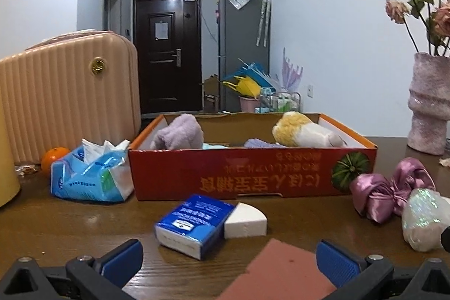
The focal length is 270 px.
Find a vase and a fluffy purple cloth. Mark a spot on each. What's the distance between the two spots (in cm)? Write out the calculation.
Vase: pixel (435, 77), depth: about 45.6 cm
Fluffy purple cloth: pixel (184, 134), depth: about 31.7 cm
Offset across the image: about 54.1 cm
Depth offset = 45.6 - 31.7 = 13.9 cm
Straight-line distance = sqrt(offset across the image^2 + depth offset^2) = sqrt(54.1^2 + 13.9^2) = 55.9 cm
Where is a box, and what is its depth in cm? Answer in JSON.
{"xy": [236, 172], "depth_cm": 32.8}
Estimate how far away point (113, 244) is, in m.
0.258
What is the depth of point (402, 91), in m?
0.881
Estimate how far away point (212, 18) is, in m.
4.015
